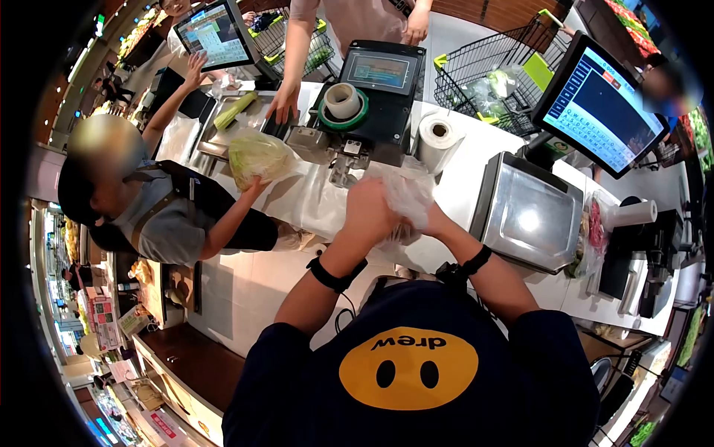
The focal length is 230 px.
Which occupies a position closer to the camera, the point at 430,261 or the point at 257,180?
the point at 257,180

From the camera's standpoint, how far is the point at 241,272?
5.346 feet

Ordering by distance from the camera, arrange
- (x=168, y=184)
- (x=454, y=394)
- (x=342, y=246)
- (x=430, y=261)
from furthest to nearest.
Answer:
1. (x=430, y=261)
2. (x=168, y=184)
3. (x=342, y=246)
4. (x=454, y=394)

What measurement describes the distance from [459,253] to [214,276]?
2.03 meters

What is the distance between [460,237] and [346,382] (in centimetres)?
30.8

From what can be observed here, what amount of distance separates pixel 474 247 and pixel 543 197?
406mm

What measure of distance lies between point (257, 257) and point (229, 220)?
1152 millimetres

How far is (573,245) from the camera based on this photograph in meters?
0.52

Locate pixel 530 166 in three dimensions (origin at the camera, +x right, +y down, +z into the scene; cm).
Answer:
(55.2, -19.3, 64.0)

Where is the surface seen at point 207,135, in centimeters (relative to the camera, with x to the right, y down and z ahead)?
(-69.5, -36.6, 73.7)

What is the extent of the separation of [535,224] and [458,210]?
0.29 metres

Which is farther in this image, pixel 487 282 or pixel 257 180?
pixel 257 180

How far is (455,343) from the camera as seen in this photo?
27.5 cm

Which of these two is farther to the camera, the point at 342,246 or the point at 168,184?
the point at 168,184

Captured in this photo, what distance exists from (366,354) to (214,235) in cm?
63.2

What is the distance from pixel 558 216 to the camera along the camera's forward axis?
0.54 meters

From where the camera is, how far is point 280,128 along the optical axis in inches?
30.80

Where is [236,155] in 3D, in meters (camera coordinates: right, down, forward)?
(-0.404, -0.199, 0.577)

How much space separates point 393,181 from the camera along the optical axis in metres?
0.30

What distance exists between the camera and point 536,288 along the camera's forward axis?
0.66 m

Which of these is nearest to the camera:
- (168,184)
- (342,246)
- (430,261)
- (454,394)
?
(454,394)

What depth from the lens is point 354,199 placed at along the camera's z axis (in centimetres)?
34.1

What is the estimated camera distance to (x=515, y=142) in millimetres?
717
